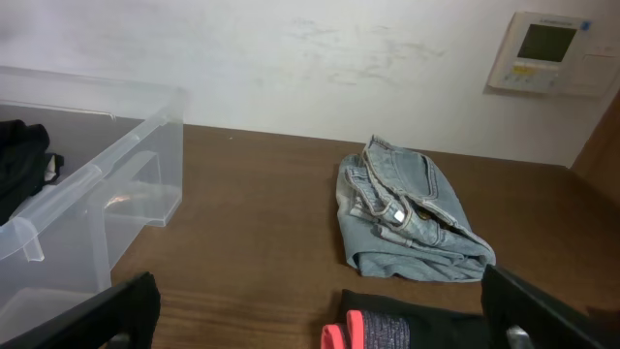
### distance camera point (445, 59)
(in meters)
The camera is 0.548 m from point (445, 59).

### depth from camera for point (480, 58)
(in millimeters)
Estimated at 545 mm.

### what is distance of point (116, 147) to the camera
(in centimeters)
About 21.2 cm.

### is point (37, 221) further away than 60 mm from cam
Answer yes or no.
Yes.

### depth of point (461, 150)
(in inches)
Depth: 24.9 in.

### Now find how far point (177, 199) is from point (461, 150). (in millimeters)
Roughly 538 mm.

